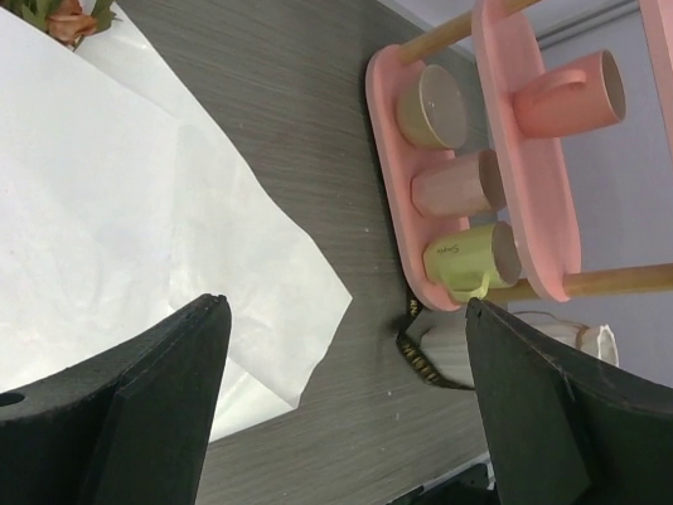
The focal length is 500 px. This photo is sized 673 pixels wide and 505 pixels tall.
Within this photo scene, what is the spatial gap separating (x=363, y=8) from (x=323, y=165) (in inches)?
10.88

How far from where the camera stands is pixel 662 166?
0.786 metres

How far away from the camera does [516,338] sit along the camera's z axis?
0.103m

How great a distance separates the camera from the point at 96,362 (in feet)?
0.305

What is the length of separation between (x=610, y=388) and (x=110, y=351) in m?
0.090

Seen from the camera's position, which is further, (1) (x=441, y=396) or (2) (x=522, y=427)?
(1) (x=441, y=396)

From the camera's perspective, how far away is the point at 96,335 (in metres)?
0.370

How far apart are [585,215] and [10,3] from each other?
860 mm

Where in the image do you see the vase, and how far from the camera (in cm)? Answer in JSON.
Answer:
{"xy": [451, 339], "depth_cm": 66.4}

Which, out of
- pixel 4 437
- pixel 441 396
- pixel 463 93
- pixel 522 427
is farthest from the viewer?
pixel 463 93

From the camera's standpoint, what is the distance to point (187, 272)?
45.5 cm

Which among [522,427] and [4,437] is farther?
[522,427]

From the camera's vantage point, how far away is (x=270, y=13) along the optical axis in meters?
0.573

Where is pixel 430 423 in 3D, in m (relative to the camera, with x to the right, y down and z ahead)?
(0.130, 0.237, 0.683)

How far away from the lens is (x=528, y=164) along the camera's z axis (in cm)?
57.1

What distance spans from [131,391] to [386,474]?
586 millimetres

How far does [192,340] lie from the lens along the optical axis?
0.378 ft

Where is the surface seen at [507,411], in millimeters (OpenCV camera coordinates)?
(38, 35, 108)
